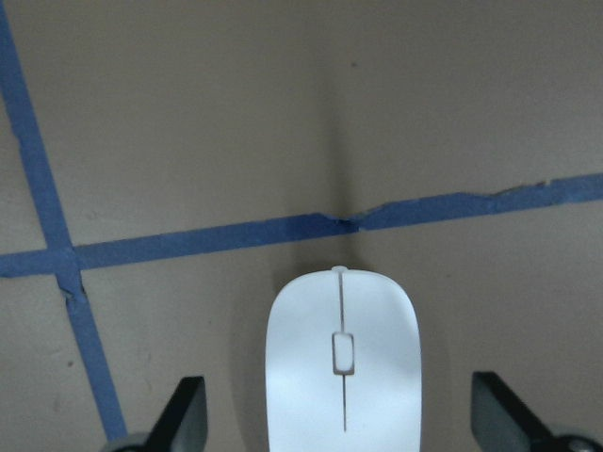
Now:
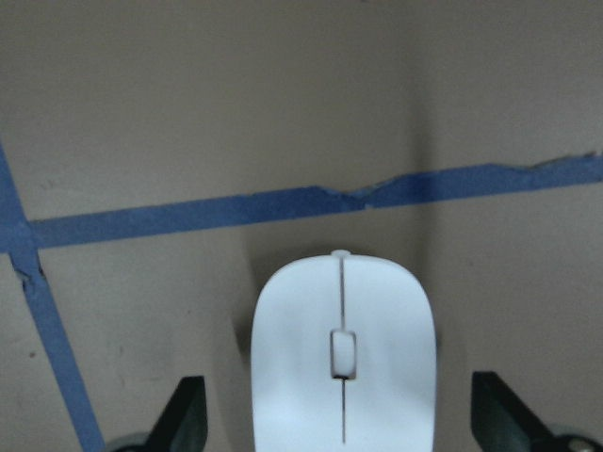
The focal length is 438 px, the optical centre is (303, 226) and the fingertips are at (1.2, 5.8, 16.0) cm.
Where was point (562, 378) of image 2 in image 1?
[531, 373]
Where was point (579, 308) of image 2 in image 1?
[541, 312]
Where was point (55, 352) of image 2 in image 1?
[90, 361]
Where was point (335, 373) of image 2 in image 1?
[337, 370]
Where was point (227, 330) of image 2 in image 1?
[243, 337]
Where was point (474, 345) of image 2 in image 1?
[454, 345]
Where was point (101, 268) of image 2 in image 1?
[135, 286]
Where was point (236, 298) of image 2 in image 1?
[251, 308]
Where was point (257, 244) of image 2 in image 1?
[269, 262]
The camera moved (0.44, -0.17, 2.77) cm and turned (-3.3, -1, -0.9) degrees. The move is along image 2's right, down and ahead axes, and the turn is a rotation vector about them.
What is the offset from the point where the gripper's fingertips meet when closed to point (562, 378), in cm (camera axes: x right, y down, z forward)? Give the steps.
In image 1: (531, 373)
Lens distortion: small
Without the rotation = (531, 373) rotated by (3.3, 1, 0.9) degrees = (535, 350)
Disparity in y = 350 - 378 = -28 px
Pixels from centre = 350 - 226 = 124 px
Depth = (focal length * move down - pixels from centre * move ahead) / disparity = (438 * (-0.17) - 124 * 2.77) / (-28) = (-74.46 - 343.48) / (-28) = -417.94 / (-28) = 14.9 cm
Right of the camera = (x - centre x) * depth / focal length = (562 - 303) * 14.9 / 438 = 8.8 cm
Down from the camera = (y - centre y) * depth / focal length = (378 - 226) * 14.9 / 438 = 5.2 cm
From the fingertips = (right, down, depth) - fingertips = (8.8, 5.2, 14.9) - (1.2, 5.8, 16.0) = (7.6, -0.6, -1.1) cm
Is that point where the fingertips would close? no
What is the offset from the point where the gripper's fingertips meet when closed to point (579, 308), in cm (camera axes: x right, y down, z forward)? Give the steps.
In image 1: (541, 312)
Lens distortion: small
Without the rotation = (541, 312) rotated by (3.3, 1, 0.9) degrees = (547, 291)
Disparity in x = 547 - 579 = -32 px
Pixels from centre = 547 - 303 = 244 px
Depth = (focal length * move right - pixels from centre * move ahead) / disparity = (438 * 0.44 - 244 * 2.77) / (-32) = (192.72 - 675.88) / (-32) = -483.16 / (-32) = 15.1 cm
Right of the camera = (x - centre x) * depth / focal length = (579 - 303) * 15.1 / 438 = 9.5 cm
Down from the camera = (y - centre y) * depth / focal length = (308 - 226) * 15.1 / 438 = 2.8 cm
From the fingertips = (right, down, depth) - fingertips = (9.5, 2.8, 15.1) - (1.2, 5.8, 16.0) = (8.3, -3.0, -0.9) cm
Is that point where the fingertips would close? no
